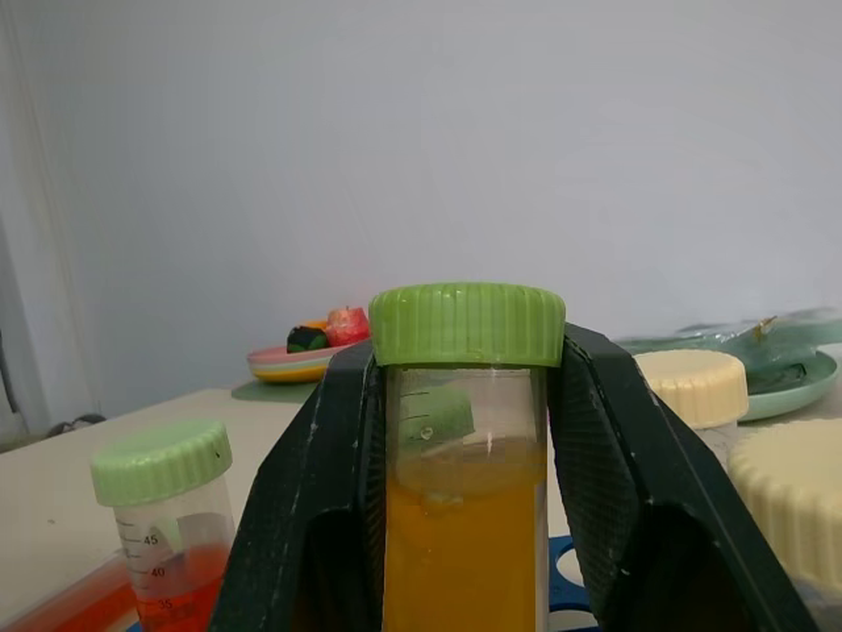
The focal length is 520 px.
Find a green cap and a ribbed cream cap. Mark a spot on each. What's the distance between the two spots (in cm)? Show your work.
Green cap: pixel (165, 461), depth ~ 14.2 cm
Ribbed cream cap: pixel (717, 382), depth ~ 14.2 cm
Gap across the image ~ 15.4 cm
Depth gap = 14.2 - 14.2 = 0.0 cm
Distance = sqrt(gap across the image**2 + depth gap**2) = sqrt(15.4**2 + 0.0**2) = 15.4 cm
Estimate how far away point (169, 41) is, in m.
0.922
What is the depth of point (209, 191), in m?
0.943
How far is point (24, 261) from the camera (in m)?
1.134
